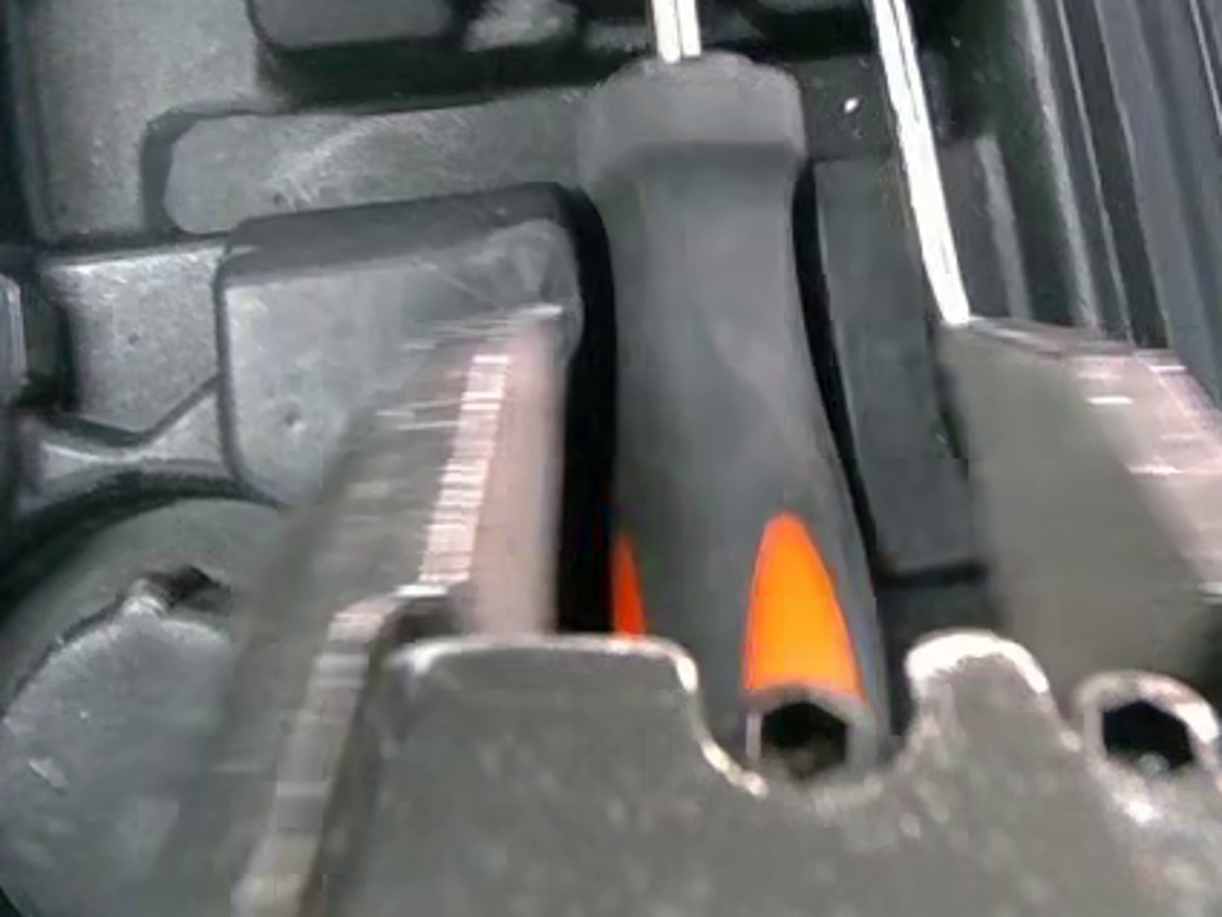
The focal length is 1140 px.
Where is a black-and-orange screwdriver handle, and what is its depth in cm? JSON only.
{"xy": [739, 552], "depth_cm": 8.3}
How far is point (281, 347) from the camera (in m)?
0.11
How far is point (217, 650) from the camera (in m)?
0.11
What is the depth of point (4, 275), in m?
0.11
